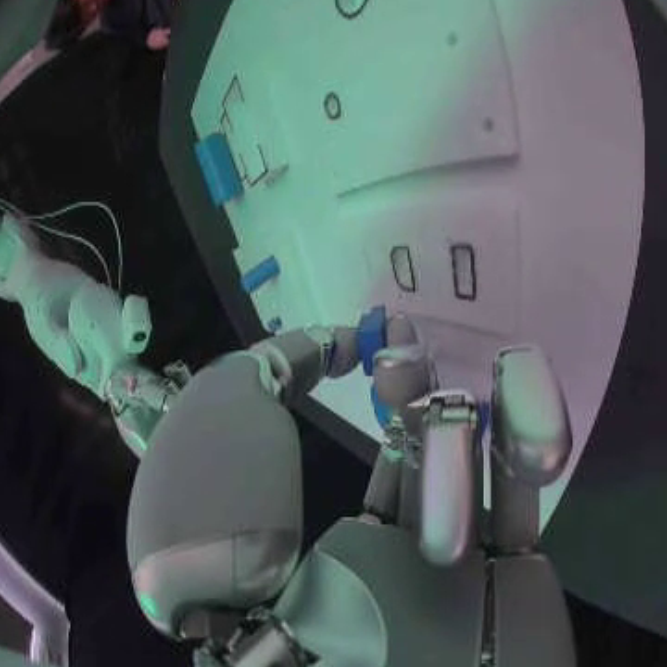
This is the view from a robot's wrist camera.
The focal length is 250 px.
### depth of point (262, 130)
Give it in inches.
6.5 in.

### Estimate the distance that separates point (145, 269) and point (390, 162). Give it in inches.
24.6 in.

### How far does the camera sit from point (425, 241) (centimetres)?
12.9 cm.

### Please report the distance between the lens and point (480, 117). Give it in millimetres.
77 mm.

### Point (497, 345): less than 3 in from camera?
No.

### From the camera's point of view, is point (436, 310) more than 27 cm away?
No.

